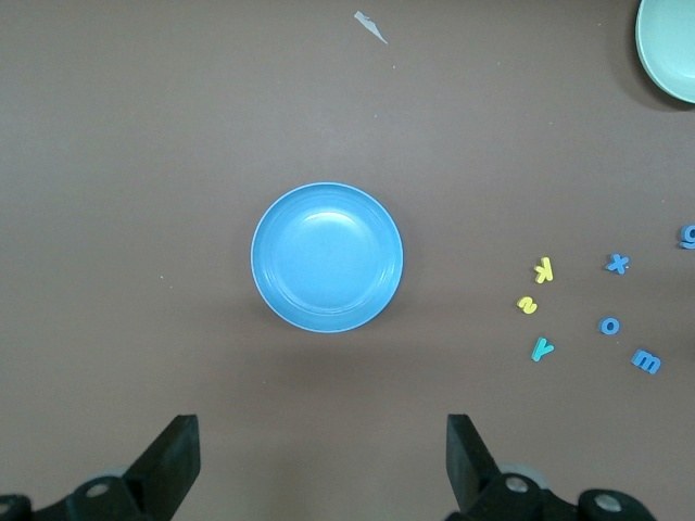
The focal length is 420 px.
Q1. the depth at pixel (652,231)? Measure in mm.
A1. 576 millimetres.

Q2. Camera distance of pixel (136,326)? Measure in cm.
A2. 58.1 centimetres.

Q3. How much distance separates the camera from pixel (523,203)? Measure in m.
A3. 0.568 metres.

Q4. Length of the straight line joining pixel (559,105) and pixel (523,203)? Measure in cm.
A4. 13.5 centimetres.

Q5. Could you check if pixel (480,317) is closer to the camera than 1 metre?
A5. Yes.

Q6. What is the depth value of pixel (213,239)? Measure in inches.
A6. 22.3 inches.

